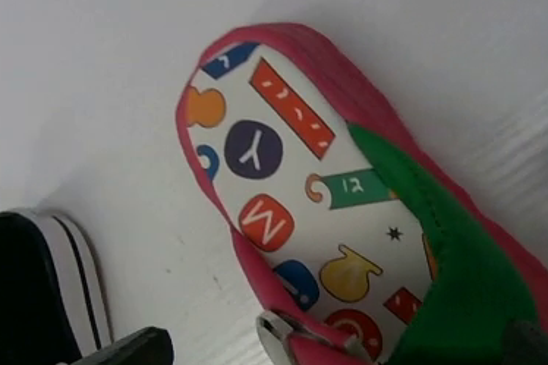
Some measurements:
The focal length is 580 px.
you're the gripper. is the black sneaker at (6, 279) less than 40 centimetres from your fingertips?
=> Yes.
